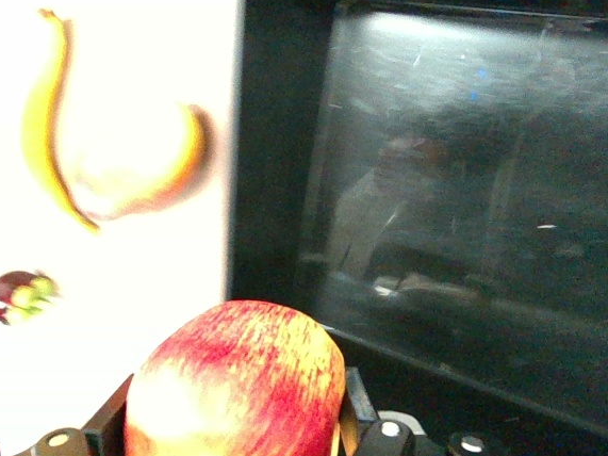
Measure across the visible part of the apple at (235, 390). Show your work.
Real size ≈ 6.7 cm
Edges: (129, 390), (344, 390)
Apparent size = 344 - 129 = 215 px
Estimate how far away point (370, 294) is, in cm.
28.5
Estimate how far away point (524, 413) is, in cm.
26.0
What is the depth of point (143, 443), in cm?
11.2
